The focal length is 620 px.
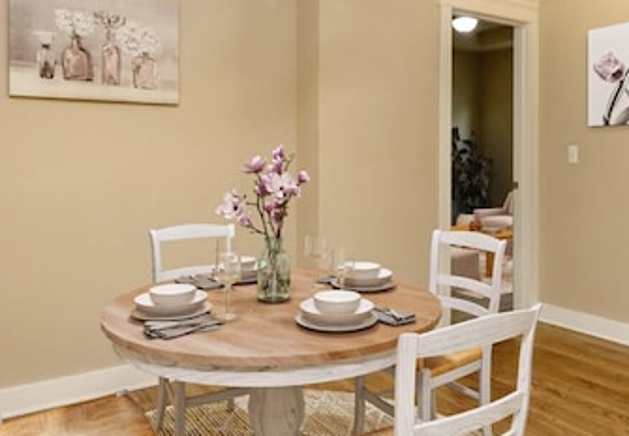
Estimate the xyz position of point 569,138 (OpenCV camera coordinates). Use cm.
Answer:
(179, -56, 422)

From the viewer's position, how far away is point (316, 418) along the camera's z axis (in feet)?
9.52

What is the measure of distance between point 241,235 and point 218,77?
2.95 ft

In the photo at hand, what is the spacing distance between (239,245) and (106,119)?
3.32ft

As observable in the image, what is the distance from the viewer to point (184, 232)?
2.62 m

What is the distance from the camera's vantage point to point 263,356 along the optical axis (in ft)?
4.98

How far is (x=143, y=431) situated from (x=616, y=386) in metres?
2.53

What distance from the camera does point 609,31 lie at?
389 cm

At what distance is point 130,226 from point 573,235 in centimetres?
294

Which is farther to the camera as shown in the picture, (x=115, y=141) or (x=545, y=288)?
(x=545, y=288)

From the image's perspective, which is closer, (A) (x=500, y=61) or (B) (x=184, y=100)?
(B) (x=184, y=100)

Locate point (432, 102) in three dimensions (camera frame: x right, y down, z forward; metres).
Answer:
(0.76, -0.74, 3.89)

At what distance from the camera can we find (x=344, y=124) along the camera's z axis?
3.58 meters

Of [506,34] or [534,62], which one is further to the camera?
[506,34]

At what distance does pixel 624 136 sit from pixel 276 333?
3.13 meters

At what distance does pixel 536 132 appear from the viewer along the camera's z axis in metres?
4.43

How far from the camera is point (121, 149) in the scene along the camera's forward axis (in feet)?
10.3

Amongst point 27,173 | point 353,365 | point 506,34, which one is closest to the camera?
point 353,365

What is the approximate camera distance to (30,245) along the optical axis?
2957mm

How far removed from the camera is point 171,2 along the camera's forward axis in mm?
3201

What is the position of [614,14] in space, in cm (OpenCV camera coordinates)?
(195, -132, 386)

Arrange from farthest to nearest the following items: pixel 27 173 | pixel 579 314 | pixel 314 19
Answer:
pixel 579 314 > pixel 314 19 > pixel 27 173

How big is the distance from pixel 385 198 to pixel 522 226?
1318mm
